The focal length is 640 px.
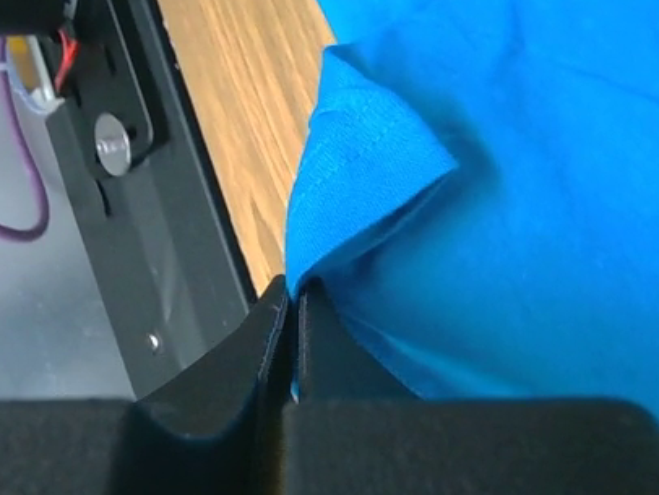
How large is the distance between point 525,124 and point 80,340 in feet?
1.093

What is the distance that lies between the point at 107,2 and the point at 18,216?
8.27 inches

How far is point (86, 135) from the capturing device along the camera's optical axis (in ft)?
1.041

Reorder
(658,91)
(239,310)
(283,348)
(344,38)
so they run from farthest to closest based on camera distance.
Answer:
(239,310), (344,38), (658,91), (283,348)

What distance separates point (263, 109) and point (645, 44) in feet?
0.438

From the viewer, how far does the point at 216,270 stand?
0.277 metres

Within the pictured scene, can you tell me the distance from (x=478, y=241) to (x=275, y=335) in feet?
0.255

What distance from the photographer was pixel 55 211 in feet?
1.243

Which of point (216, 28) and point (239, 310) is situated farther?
point (239, 310)

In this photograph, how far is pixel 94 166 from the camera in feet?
1.053

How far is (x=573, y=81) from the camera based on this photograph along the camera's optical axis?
149 millimetres

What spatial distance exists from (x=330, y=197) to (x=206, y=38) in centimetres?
13.0

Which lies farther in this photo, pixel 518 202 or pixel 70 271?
pixel 70 271

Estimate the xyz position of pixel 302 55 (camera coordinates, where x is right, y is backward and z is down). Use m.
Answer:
(-0.009, -0.212, -0.065)

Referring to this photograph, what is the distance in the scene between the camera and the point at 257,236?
0.832 ft

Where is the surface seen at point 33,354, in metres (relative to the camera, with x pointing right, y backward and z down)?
(-0.219, -0.471, 0.079)

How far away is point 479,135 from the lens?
0.537 ft

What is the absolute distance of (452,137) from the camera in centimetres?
16.7

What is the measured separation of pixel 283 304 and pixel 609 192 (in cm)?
8.2

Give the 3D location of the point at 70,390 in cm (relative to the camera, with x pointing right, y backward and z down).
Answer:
(-17.6, -43.6, 9.7)

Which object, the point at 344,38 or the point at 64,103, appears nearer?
the point at 344,38

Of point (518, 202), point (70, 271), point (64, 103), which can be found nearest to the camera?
point (518, 202)

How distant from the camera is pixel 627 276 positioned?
0.493 feet
